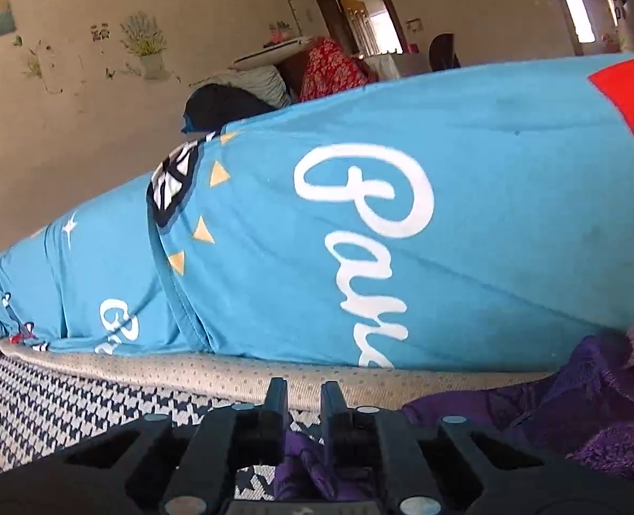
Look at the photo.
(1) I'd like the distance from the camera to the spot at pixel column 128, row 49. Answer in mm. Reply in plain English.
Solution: The depth of the spot at pixel column 128, row 49 is 1763 millimeters.
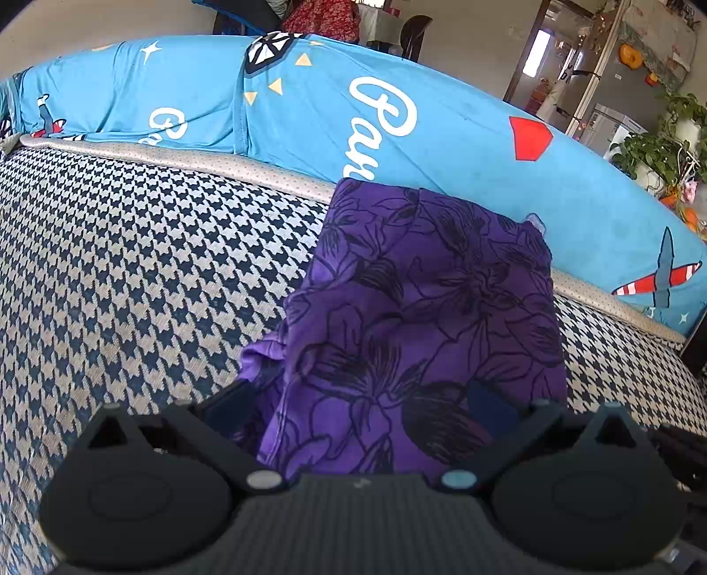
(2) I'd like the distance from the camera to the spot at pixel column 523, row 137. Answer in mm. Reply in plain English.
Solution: The depth of the spot at pixel column 523, row 137 is 313 millimeters.
